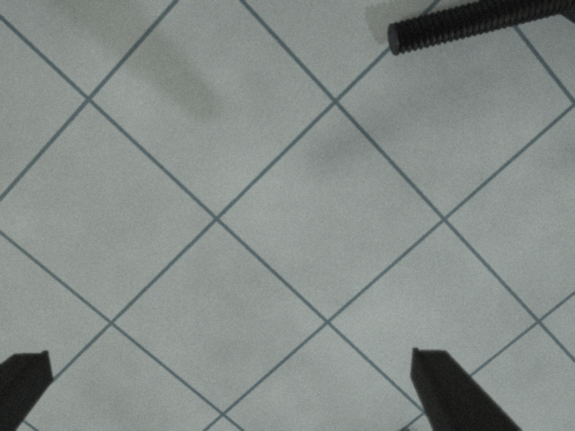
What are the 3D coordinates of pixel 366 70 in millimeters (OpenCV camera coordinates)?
(26, -48, 149)

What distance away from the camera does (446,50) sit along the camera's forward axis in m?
0.148

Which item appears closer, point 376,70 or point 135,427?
point 376,70

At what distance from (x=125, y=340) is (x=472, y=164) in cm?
14.2

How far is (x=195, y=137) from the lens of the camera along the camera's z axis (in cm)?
15.3

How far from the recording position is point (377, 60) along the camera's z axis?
0.486 feet

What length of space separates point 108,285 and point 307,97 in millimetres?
98

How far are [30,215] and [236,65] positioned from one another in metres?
0.089

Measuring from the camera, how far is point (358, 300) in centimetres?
17.0

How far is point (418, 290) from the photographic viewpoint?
0.557ft

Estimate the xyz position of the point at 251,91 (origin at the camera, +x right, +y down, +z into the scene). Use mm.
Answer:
(-12, -41, 150)

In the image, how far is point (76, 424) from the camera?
7.14 inches

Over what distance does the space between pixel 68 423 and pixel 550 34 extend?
22.6 cm

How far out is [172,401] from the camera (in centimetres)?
18.0

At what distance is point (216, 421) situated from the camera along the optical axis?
0.599 ft

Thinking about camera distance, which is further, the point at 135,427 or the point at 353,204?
the point at 135,427
